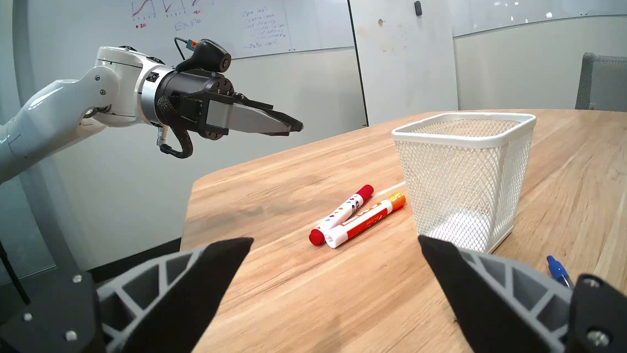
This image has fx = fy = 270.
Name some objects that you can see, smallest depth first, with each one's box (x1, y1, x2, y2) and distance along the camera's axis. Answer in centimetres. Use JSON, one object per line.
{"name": "blue pen", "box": [547, 255, 574, 289], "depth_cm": 16.6}
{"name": "white mesh basket", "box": [392, 112, 536, 252], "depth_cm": 18.9}
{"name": "orange marker", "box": [324, 192, 406, 249], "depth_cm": 27.3}
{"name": "red and white marker", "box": [309, 185, 374, 246], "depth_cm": 32.8}

